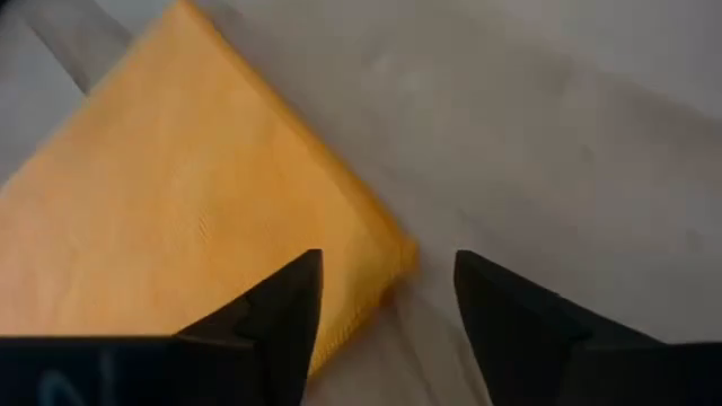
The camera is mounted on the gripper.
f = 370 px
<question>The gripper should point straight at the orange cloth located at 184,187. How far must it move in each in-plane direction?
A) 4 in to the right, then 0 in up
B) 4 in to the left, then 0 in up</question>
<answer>B)</answer>
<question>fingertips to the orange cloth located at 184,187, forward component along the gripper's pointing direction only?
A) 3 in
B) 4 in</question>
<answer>A)</answer>
